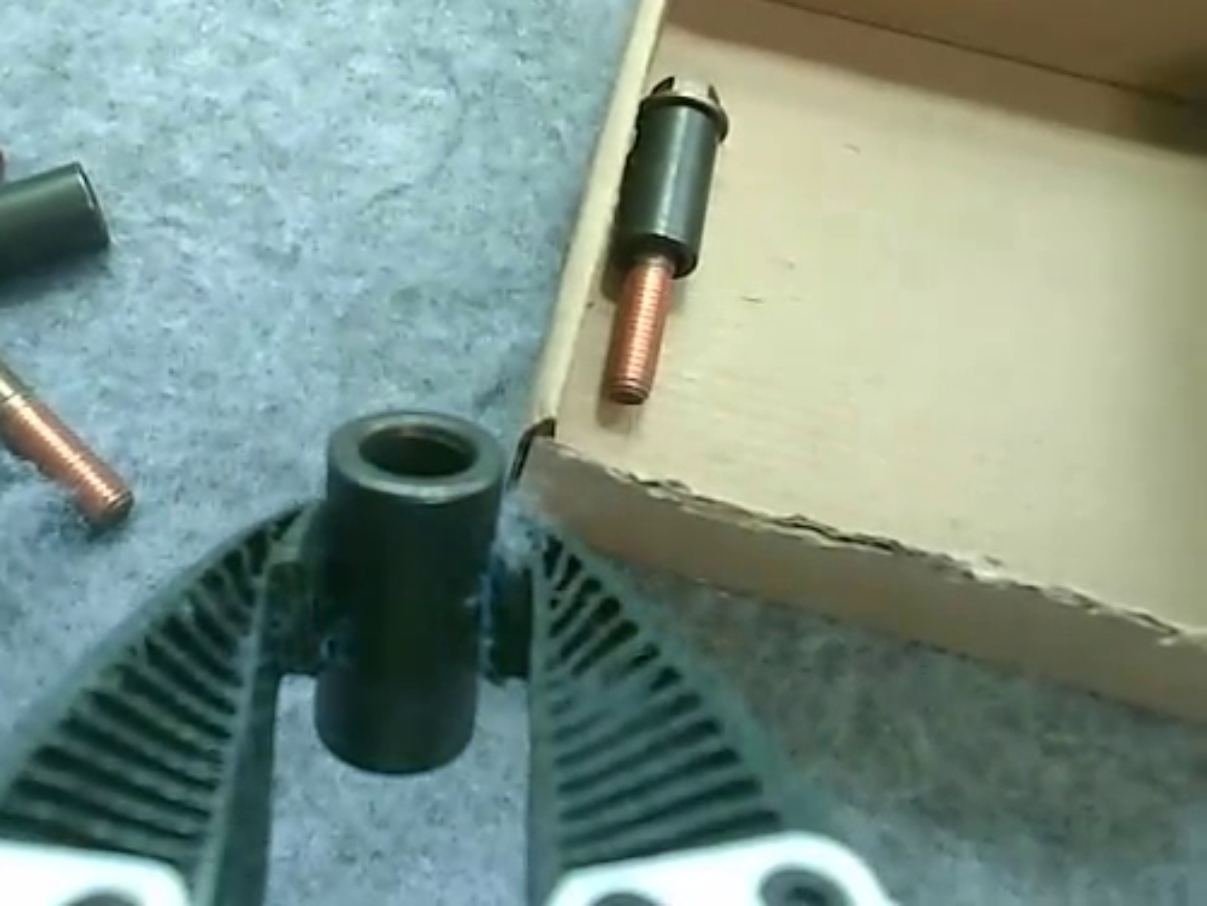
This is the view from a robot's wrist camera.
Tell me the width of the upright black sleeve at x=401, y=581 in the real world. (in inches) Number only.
0.7

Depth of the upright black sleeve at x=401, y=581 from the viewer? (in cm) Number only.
11.5

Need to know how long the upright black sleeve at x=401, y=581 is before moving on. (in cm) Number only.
4.1

